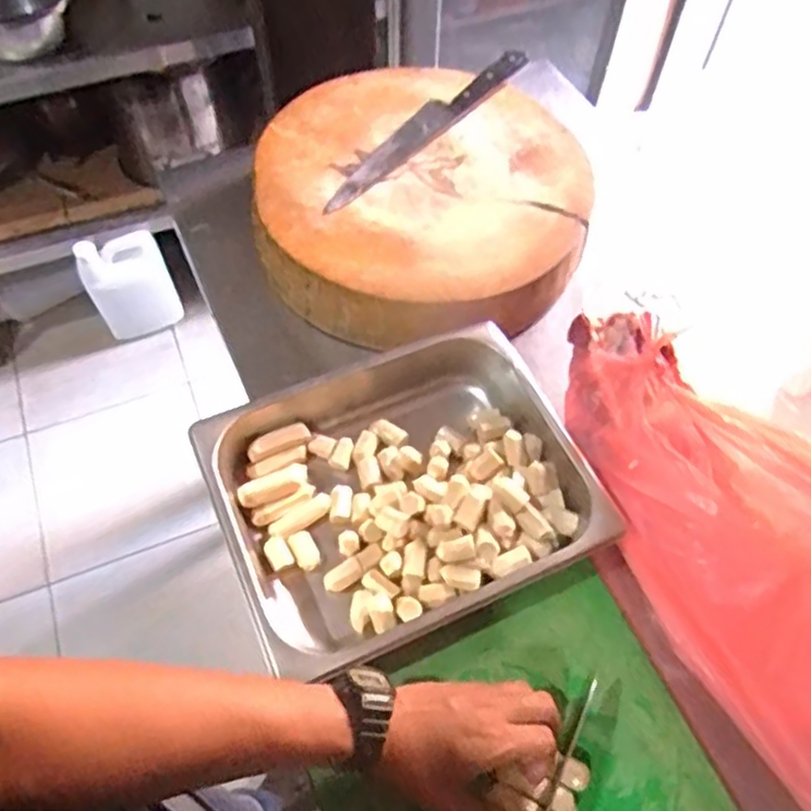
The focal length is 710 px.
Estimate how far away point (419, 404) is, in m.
0.64
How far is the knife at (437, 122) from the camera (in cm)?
85.7
